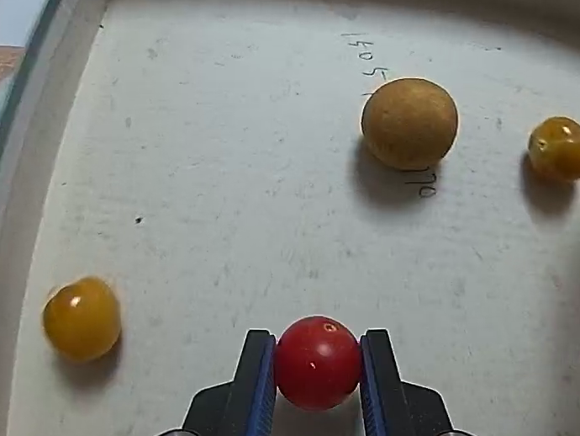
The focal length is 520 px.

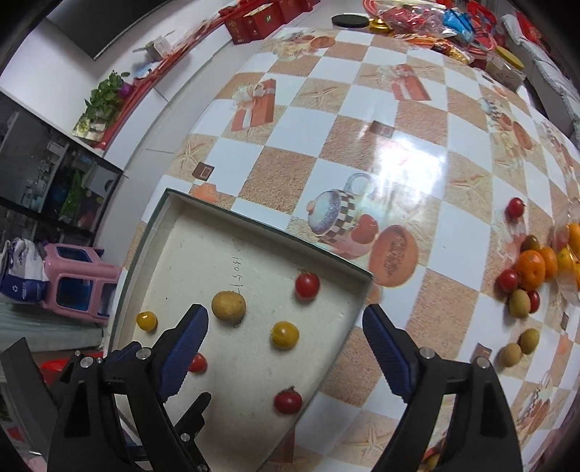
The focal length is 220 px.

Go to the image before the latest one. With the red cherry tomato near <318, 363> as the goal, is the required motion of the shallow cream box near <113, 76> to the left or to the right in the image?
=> Right.
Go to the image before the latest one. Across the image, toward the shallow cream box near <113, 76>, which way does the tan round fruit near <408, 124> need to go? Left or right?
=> Left.
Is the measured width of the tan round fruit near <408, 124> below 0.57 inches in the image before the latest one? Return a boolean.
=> False
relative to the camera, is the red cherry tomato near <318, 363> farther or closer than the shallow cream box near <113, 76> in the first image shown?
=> Closer.
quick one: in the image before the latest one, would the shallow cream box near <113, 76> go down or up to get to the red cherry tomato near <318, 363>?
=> Down.
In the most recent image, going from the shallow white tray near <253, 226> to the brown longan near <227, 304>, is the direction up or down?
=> Down.
